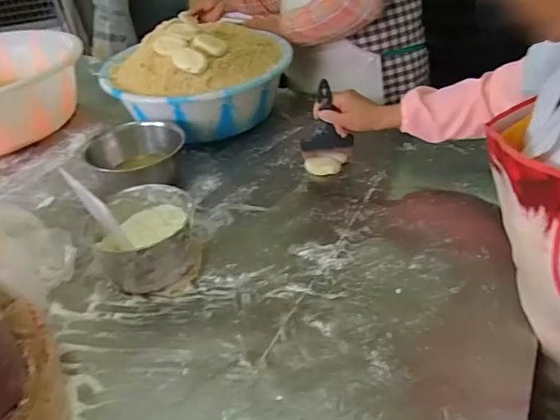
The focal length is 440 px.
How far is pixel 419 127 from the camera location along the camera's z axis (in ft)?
2.410

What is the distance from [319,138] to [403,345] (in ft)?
1.347

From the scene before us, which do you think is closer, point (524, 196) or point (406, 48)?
point (524, 196)

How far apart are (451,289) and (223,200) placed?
414 mm

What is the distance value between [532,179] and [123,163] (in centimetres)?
69.7

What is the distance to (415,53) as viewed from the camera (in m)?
1.105

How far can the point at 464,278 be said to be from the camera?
0.611 meters

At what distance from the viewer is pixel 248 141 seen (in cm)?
96.1

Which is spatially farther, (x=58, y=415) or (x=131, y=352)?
(x=131, y=352)

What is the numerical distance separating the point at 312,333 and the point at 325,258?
0.447ft

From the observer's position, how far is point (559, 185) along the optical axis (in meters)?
0.419

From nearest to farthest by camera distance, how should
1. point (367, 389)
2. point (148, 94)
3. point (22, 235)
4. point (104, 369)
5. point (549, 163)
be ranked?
1. point (549, 163)
2. point (367, 389)
3. point (104, 369)
4. point (22, 235)
5. point (148, 94)

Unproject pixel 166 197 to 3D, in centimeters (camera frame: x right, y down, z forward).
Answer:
(-17.8, -2.0, 70.8)

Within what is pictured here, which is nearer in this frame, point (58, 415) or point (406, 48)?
point (58, 415)

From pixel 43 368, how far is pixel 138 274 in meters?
0.166

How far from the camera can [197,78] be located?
865 millimetres

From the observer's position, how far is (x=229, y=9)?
1434mm

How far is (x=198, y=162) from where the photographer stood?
35.76 inches

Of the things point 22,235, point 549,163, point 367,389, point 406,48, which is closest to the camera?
point 549,163

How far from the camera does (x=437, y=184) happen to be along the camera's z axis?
813mm

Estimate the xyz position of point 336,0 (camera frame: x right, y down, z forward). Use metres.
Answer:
(0.122, -0.448, 0.947)

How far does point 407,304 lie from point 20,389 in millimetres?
446

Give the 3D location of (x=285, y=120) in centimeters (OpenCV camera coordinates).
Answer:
(1.4, -20.7, 103.4)
